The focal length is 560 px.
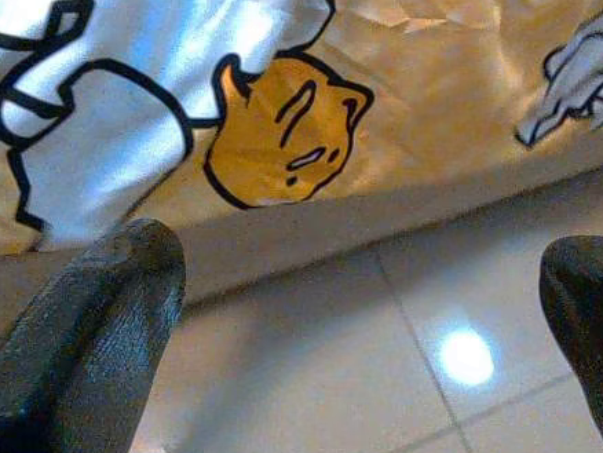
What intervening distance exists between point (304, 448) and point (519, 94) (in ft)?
1.53

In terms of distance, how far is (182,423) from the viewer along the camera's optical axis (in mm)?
677

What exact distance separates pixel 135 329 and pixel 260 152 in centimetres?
34.1

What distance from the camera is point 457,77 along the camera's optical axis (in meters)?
0.40

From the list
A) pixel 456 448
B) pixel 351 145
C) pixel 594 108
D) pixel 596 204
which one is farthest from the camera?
pixel 596 204

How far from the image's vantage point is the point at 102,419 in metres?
0.07

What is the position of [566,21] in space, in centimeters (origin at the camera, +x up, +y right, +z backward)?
(16.1, 20.8, -42.2)

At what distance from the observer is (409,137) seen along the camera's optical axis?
45.2 cm

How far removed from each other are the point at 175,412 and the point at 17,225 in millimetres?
406

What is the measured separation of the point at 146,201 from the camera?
15.89 inches

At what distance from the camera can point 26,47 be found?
26.5cm

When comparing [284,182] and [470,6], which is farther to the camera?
[284,182]

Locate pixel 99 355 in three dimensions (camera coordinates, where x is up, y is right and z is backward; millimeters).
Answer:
(-16, -24, -69)

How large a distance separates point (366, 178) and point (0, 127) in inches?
11.40

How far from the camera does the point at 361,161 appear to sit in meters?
0.47

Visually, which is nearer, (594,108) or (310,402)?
(594,108)

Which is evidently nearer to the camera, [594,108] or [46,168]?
[46,168]

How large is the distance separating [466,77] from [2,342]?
0.38 metres

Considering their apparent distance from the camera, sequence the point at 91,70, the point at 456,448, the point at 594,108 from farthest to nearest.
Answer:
the point at 456,448 > the point at 594,108 > the point at 91,70

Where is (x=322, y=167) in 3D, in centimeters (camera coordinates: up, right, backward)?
(4.9, 1.8, -45.9)

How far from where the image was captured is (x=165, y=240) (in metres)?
0.10

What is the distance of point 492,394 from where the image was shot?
70.2cm
